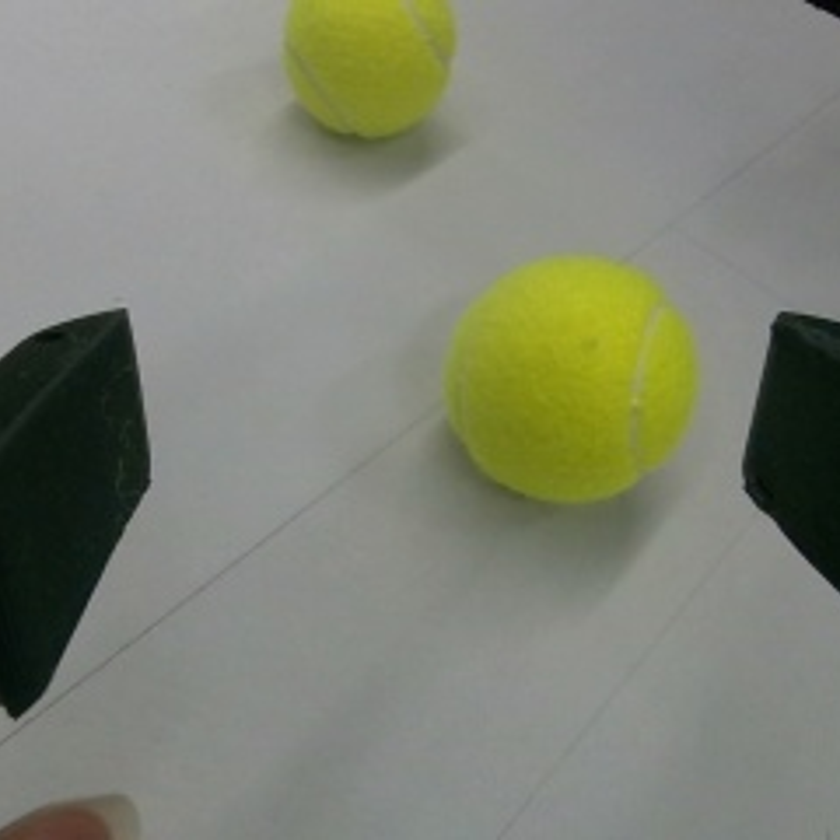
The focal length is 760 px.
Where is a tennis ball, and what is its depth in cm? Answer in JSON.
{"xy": [572, 365], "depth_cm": 17.8}
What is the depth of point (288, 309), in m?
0.254
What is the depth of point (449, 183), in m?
0.304
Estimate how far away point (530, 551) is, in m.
0.214
